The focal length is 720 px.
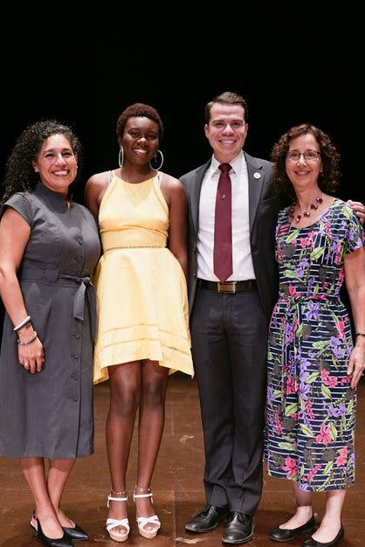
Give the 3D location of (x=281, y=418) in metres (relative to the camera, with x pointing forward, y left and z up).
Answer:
(2.65, -0.36, -0.53)

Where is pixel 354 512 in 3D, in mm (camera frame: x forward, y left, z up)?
(2999, -714, -988)

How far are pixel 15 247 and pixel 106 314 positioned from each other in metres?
0.42

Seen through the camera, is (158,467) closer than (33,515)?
No

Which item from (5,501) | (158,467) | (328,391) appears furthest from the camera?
(158,467)

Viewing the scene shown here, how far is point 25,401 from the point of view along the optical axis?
2608 millimetres

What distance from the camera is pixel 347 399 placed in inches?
101

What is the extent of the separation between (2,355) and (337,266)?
125 cm

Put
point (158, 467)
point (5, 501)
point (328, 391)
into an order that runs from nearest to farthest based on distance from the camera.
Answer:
1. point (328, 391)
2. point (5, 501)
3. point (158, 467)

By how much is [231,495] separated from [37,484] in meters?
0.75

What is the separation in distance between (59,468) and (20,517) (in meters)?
0.37

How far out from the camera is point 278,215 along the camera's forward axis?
2783 mm

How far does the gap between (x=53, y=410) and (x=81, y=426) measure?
0.12m

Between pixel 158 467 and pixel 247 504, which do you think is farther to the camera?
pixel 158 467

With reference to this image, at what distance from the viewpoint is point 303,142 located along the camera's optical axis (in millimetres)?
2646

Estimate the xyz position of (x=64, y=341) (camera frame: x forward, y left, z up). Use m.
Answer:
(2.61, 0.43, -0.25)

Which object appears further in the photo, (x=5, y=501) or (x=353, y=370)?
(x=5, y=501)

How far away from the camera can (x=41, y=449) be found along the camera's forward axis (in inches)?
102

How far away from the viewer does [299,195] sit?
8.76ft

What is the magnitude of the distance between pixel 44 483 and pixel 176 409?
7.26 feet

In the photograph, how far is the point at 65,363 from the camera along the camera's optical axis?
261 centimetres

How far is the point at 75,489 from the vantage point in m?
3.28

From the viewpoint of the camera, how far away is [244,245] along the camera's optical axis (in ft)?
9.08
